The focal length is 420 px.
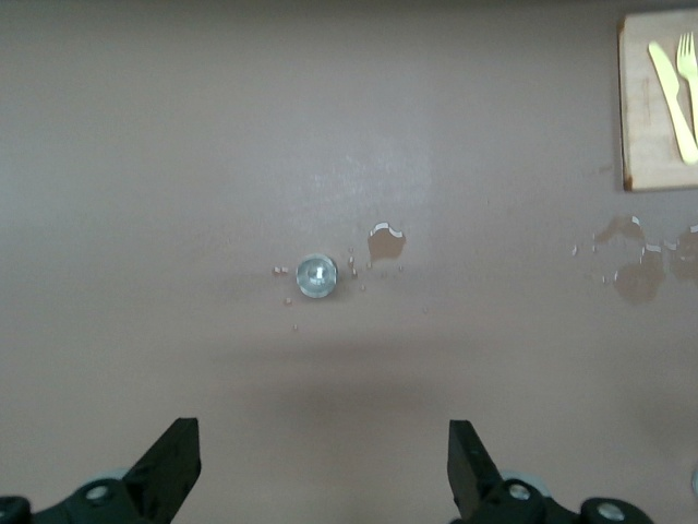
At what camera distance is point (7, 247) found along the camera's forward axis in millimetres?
618

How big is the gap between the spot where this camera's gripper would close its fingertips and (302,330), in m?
0.46

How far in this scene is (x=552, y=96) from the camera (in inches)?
23.55

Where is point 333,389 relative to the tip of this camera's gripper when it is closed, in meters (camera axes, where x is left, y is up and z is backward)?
(0.019, -0.119, -0.464)

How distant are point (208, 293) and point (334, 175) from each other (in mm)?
252

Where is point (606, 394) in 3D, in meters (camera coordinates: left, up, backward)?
(-0.380, -0.190, -0.625)

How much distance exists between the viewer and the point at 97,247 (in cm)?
61.8

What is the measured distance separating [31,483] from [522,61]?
0.96m

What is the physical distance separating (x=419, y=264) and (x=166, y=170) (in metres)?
0.39

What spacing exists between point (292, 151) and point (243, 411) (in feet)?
1.28

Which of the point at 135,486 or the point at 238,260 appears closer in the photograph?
the point at 135,486

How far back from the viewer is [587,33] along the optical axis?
592 mm

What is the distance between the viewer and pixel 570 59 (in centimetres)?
59.5

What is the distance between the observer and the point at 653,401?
2.052ft

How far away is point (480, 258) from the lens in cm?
61.4

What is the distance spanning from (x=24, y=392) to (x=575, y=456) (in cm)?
83.6

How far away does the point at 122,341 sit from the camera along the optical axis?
24.64 inches

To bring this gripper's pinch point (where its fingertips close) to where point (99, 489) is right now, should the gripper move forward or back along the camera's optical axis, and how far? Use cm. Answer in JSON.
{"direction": "back", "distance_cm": 6.1}

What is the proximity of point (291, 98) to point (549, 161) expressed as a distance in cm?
38.0

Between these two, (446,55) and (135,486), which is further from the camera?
(446,55)

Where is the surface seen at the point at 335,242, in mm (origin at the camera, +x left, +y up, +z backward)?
(25, 35, -615)

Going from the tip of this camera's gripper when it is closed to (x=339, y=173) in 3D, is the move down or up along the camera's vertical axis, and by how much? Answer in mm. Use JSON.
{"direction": "up", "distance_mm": 197}

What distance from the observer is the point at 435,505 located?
63.8 centimetres

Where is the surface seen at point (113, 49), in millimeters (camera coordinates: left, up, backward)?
(342, 312, -601)
